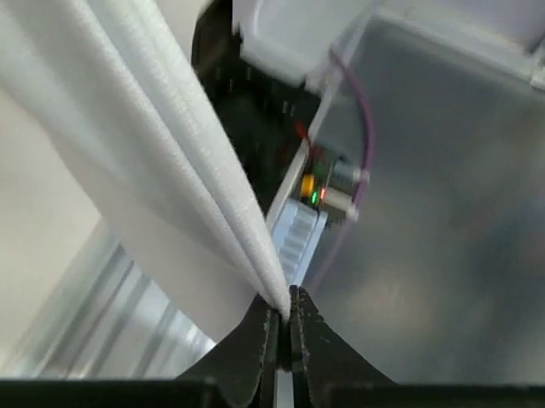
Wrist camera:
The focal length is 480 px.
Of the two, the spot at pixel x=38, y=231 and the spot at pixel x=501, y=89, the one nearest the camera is the spot at pixel x=38, y=231.
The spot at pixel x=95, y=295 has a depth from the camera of 35.5cm.
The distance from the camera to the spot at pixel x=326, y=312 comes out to 37.2cm.
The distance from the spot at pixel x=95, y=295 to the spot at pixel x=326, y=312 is 17.5cm.
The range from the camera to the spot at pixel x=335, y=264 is 39.3cm.
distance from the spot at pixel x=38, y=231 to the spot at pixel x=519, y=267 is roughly 40.5cm
